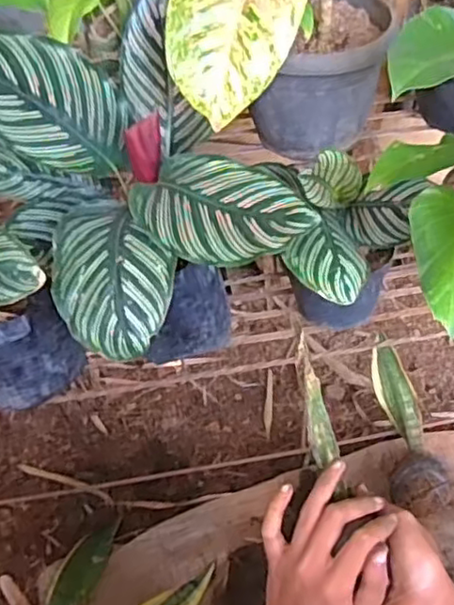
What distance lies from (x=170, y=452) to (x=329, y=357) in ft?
1.279

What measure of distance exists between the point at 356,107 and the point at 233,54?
0.965 feet

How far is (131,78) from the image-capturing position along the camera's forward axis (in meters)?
0.790

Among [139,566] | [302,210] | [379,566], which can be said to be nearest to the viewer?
[379,566]

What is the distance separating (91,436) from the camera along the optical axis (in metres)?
1.223

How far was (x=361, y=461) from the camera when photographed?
43.10 inches

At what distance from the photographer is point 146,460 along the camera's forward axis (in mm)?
1145

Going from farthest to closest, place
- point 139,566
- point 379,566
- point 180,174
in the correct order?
point 139,566, point 180,174, point 379,566

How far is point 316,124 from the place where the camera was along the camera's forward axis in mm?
907

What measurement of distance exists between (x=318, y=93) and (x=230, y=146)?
0.631 m

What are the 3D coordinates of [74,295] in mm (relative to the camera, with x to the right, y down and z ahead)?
(-157, -6, 712)

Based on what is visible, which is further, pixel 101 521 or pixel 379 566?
pixel 101 521

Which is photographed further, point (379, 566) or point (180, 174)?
point (180, 174)

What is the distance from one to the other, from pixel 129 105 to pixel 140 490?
2.083 ft

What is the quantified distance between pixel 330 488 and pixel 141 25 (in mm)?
575

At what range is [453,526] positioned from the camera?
3.170ft

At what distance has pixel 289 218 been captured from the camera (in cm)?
63.6

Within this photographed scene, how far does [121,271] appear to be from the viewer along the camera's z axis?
69.8cm

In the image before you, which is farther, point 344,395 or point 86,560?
point 344,395

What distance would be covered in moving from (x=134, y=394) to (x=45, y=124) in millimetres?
662

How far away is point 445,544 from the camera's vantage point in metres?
0.969

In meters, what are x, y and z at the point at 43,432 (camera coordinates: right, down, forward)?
(-0.331, 0.243, 1.240)

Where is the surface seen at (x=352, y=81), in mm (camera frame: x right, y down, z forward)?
(171, -293, 844)
